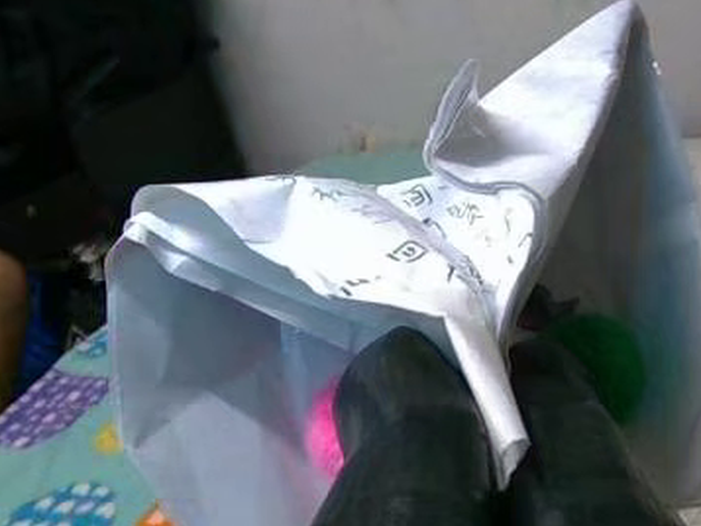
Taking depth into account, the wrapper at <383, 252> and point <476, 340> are 0.024 m apart.
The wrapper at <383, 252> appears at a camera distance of 0.106 m.
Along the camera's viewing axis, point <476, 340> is 0.085 m out.
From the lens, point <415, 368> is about 0.083 m away.
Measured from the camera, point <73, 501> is 0.786 m away.
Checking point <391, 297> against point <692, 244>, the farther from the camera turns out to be point <692, 244>.
